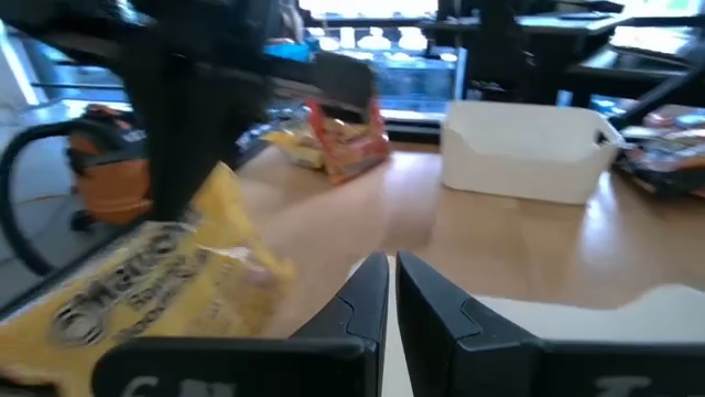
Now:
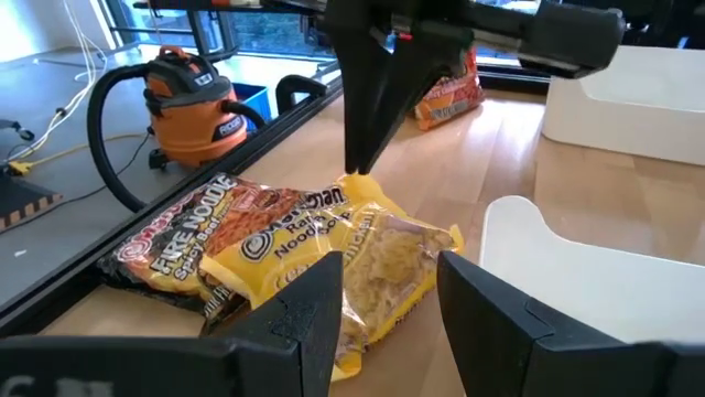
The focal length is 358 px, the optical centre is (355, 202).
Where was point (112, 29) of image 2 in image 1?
[34, 84]
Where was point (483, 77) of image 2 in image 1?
[391, 132]
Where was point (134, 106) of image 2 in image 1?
[56, 164]
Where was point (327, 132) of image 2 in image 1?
[241, 190]
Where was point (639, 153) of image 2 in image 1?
[522, 196]
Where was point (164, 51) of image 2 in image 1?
[90, 108]
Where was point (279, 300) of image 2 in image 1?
on the gripper
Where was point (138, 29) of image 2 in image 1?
[65, 84]
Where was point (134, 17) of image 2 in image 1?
[61, 73]
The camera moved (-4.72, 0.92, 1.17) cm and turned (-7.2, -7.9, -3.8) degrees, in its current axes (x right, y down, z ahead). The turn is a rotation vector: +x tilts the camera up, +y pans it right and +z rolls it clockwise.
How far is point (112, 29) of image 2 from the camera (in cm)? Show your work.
In image 1: (34, 84)
Lens distortion: small
Without the rotation = (34, 84) rotated by (7.2, 7.9, 3.8) degrees = (110, 28)
Parallax in x = 110 − 112 = -2 px, too small to triangulate
Estimated depth ≈ 381.7 cm
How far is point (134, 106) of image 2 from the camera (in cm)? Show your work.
In image 1: (56, 164)
Lens distortion: small
Without the rotation = (56, 164) rotated by (7.2, 7.9, 3.8) degrees = (130, 107)
Parallax in x = 130 − 134 = -4 px, too small to triangulate
Estimated depth ≈ 283.9 cm
